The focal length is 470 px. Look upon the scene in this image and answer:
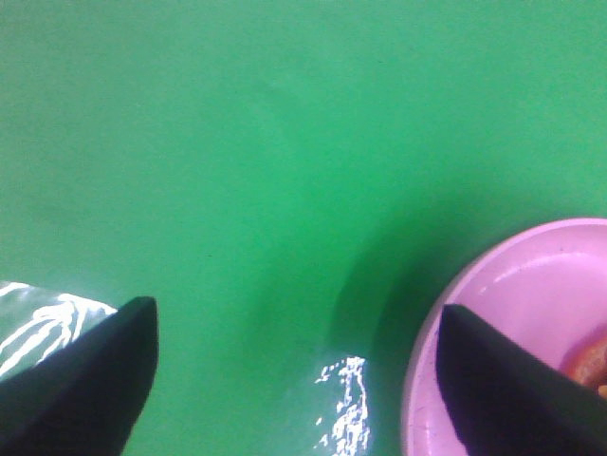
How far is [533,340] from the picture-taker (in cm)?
25.4

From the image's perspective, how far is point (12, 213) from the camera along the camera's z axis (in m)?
0.23

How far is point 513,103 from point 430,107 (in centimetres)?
4.9

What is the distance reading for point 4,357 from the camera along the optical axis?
0.22 metres

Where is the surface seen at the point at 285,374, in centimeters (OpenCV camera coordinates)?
(-0.9, 8.2, 23.8)

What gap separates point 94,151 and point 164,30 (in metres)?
0.07

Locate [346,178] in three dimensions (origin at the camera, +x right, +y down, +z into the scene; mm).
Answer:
(23, -17, 250)

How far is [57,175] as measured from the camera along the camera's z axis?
0.753ft

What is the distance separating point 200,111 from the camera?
0.24 m

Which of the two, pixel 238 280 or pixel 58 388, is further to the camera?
pixel 238 280

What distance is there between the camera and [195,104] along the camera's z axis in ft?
0.79

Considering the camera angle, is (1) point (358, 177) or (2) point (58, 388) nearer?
(2) point (58, 388)

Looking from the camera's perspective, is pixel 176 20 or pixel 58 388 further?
pixel 176 20

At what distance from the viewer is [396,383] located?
0.25 metres

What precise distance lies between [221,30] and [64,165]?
10.3 centimetres

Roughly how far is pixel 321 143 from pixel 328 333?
98 millimetres

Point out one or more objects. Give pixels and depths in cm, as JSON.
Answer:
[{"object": "pink plate", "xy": [504, 313], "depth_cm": 25.2}, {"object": "burger", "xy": [592, 366], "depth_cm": 25.5}]

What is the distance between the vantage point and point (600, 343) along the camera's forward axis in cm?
25.9
